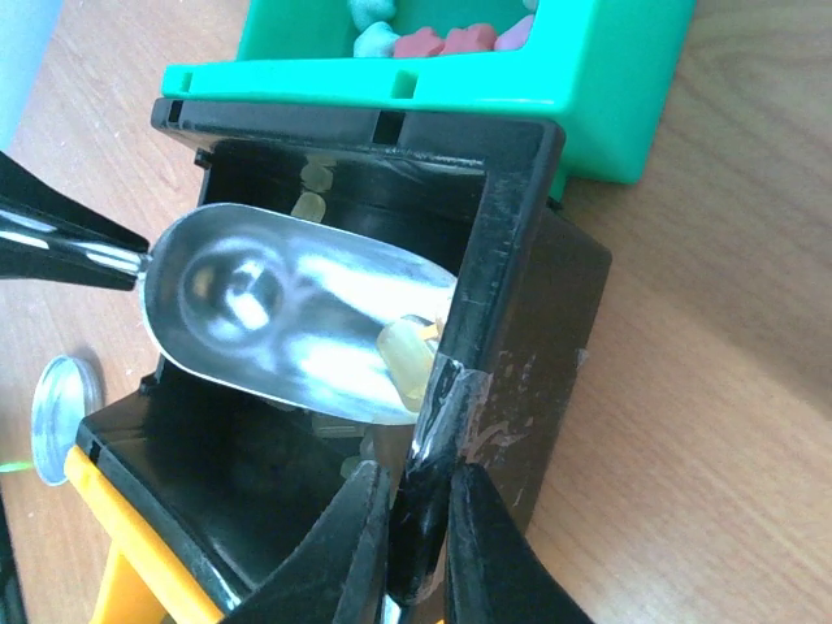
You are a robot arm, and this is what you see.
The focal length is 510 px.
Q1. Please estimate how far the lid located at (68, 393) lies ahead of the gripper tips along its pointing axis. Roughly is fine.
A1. 22 centimeters.

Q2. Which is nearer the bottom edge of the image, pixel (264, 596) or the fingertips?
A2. Pixel (264, 596).

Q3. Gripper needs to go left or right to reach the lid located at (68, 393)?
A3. Left.

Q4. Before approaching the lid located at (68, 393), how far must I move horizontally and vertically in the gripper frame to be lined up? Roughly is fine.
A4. Left: 25 centimeters, down: 14 centimeters.

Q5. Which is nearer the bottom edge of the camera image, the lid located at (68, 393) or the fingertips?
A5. The fingertips.

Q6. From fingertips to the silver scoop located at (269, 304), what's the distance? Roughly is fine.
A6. 9 centimeters.

